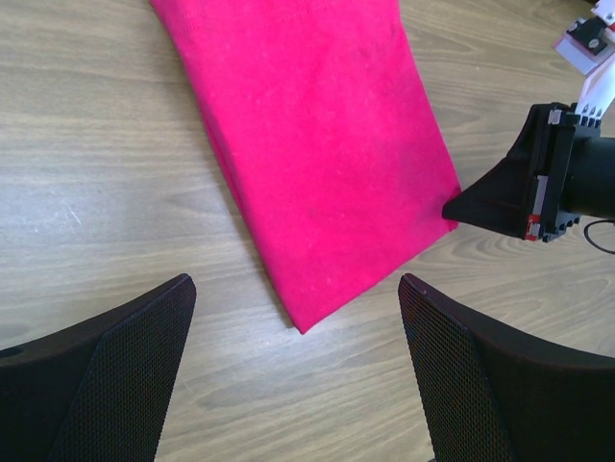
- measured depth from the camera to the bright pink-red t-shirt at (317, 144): 29.1cm
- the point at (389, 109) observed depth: 32.8cm
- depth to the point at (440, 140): 35.6cm
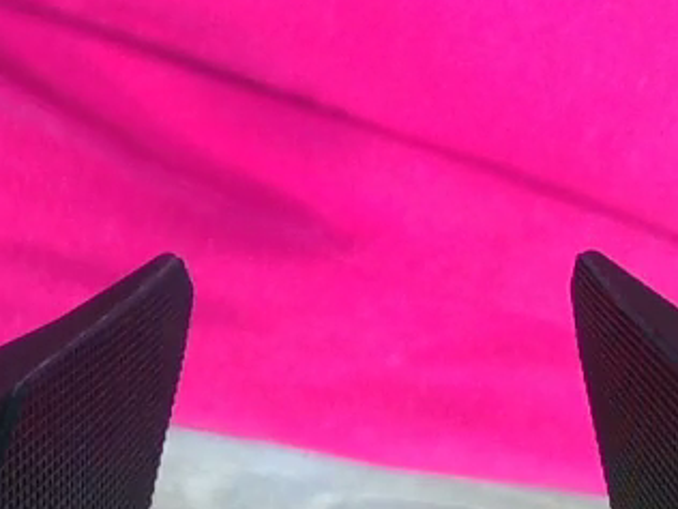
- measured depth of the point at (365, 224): 23.4cm
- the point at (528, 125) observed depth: 23.6cm
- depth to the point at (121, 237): 21.7cm
